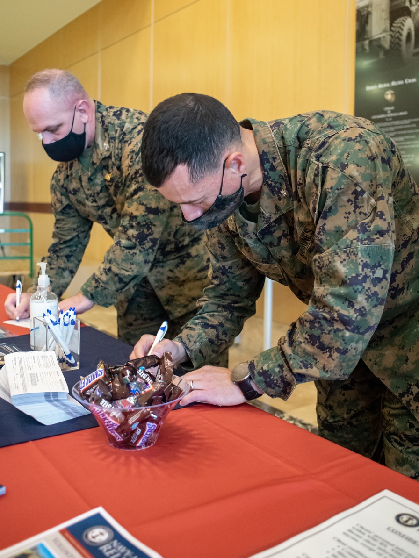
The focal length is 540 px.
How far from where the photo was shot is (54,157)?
76.6 inches

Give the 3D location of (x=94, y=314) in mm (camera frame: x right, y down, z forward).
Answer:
(-1141, 349, 5294)

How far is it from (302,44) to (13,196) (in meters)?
6.44

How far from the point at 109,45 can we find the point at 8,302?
4.63 metres

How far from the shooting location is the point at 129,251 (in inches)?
69.2

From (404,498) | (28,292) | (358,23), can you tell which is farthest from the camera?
(358,23)

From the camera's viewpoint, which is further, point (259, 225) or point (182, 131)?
point (259, 225)

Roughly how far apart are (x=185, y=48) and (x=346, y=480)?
436 centimetres

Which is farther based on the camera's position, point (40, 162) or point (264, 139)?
point (40, 162)

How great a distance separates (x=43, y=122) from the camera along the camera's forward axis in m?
1.80

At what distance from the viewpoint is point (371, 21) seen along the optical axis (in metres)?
2.99

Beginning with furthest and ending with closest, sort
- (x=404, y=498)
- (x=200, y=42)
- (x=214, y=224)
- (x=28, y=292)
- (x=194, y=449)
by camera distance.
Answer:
(x=200, y=42) > (x=28, y=292) > (x=214, y=224) > (x=194, y=449) > (x=404, y=498)

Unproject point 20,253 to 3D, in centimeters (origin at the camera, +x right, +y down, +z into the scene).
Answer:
(-312, -41, 881)

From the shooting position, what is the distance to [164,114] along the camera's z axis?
3.42 feet

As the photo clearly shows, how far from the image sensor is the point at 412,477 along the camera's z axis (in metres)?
1.26

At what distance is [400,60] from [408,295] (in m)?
2.17

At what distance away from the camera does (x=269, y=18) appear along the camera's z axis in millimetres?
3666

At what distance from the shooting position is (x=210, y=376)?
1.09 m

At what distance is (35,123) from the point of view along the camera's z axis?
1.82 m

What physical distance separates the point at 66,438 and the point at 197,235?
1.23 meters

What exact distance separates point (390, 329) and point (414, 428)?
0.24 meters

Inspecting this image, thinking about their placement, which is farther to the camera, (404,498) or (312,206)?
(312,206)

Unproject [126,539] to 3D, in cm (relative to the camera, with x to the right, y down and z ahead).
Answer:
(-10, 30, 61)
